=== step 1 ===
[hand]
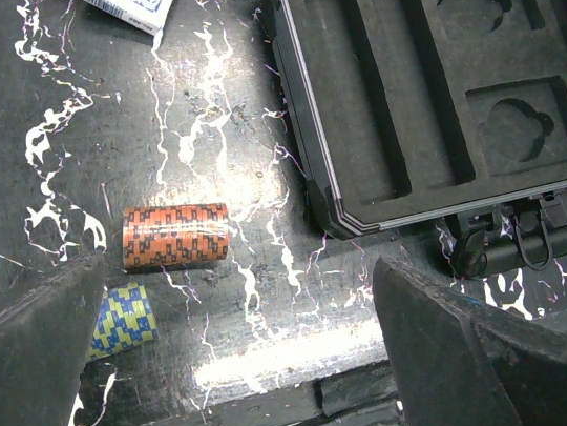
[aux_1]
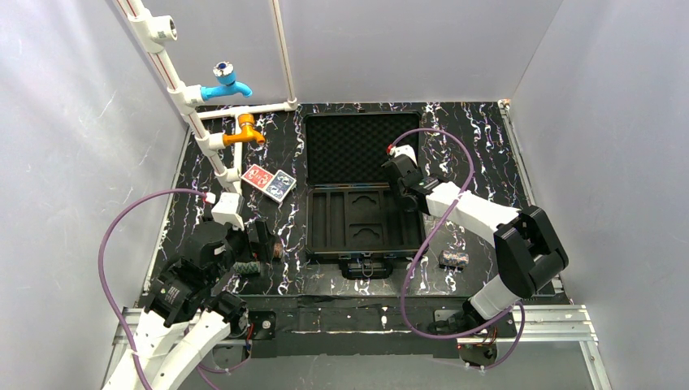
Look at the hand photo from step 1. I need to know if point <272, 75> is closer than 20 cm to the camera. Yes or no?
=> no
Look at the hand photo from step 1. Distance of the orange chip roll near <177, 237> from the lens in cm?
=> Maybe 28.6 cm.
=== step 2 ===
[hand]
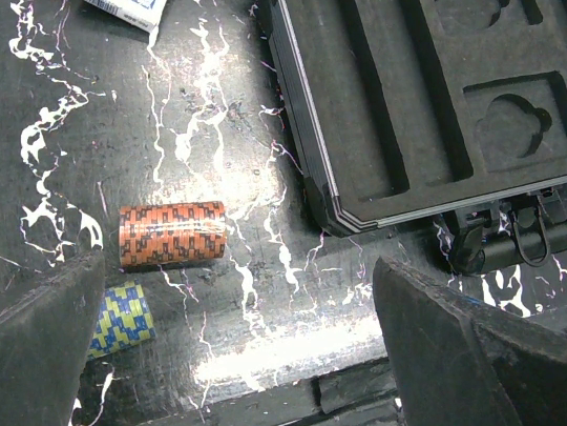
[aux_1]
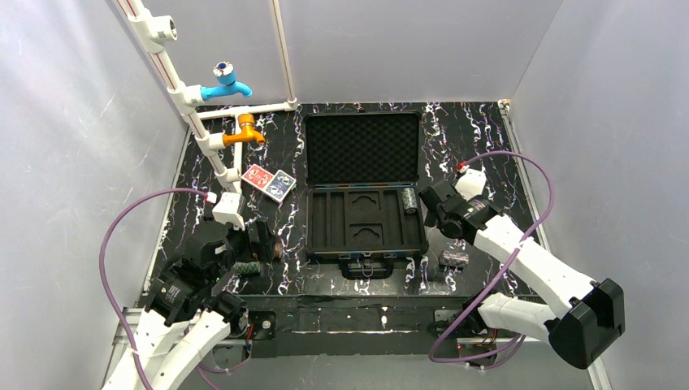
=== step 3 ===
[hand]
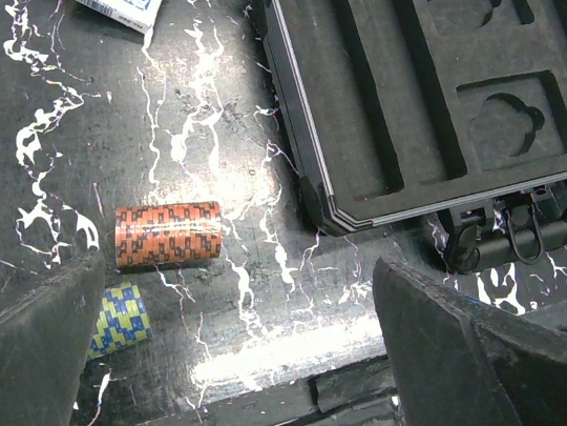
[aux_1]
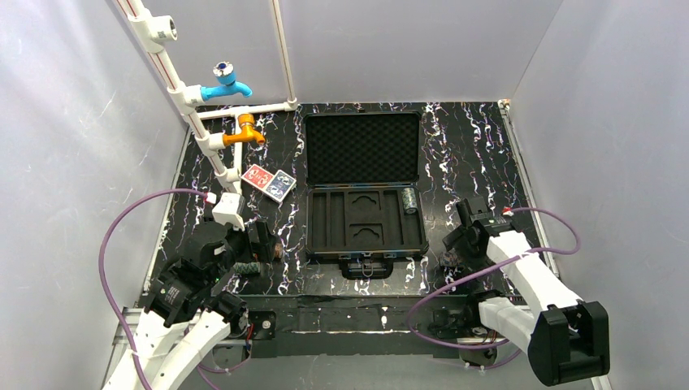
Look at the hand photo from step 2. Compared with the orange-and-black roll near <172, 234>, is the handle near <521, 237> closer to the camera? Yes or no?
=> no
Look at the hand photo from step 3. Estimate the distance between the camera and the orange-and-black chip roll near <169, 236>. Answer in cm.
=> Close to 28.4 cm.
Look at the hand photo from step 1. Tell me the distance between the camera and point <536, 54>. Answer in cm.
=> Estimated at 36.6 cm.
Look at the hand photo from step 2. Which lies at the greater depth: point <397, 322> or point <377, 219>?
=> That's point <377, 219>.
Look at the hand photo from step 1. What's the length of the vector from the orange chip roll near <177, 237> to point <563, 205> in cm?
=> Best guess: 31.9 cm.
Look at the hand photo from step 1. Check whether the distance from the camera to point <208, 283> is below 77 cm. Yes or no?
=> yes
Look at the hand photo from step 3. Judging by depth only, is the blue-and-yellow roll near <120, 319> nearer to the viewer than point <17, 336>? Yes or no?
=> no
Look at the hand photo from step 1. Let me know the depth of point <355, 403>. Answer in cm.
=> Roughly 34.9 cm.
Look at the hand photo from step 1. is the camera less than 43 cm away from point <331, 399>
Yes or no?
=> yes
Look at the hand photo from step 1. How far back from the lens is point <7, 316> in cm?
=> About 8.6 cm from the camera.
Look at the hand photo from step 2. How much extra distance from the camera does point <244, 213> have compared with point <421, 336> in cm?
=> About 22.6 cm further away.
